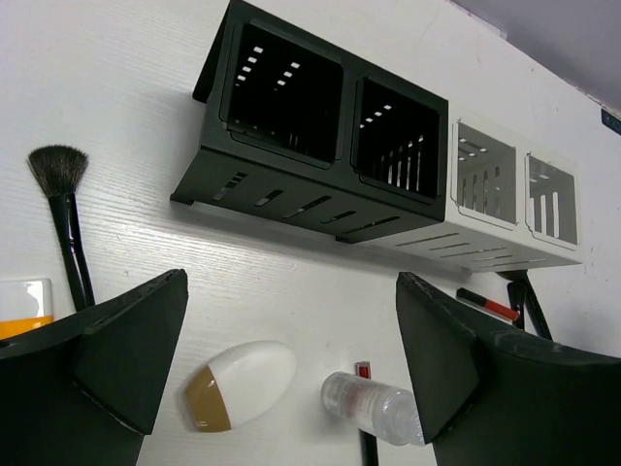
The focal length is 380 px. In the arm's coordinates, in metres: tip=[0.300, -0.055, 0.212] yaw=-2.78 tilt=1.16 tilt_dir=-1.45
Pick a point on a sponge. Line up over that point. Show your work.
Sponge: pixel (243, 383)
Where the gripper would land: (184, 300)
Offset right in the image ≈ 0.047 m
Offset up in the image ≈ -0.066 m
Image right, in the arm's axes = (cos(yaw), sin(yaw)) = (cos(-2.78), sin(-2.78)) = (-0.935, -0.354)
Image up, in the arm's axes = (-sin(yaw), cos(yaw)) = (0.354, -0.935)
Move = offset right × image right + offset up × image up = 0.047 × (-0.935, -0.354) + (-0.066) × (0.354, -0.935) = (-0.067, 0.045) m
New position = tip + move = (0.300, -0.055) + (-0.067, 0.045) = (0.233, -0.010) m
Distance to move = √((-0.067)² + 0.045²) = 0.081 m
Lined up already (within 0.02 m)? 0.081 ≥ 0.02, so no
